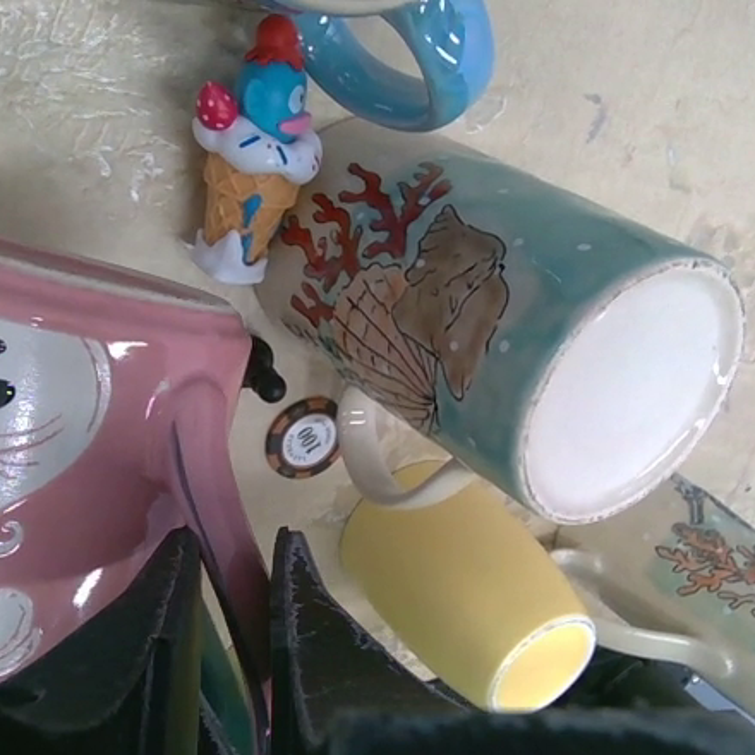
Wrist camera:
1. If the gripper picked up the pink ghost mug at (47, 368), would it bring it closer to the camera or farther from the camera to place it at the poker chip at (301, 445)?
Farther.
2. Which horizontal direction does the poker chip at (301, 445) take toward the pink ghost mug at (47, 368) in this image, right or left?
Left.
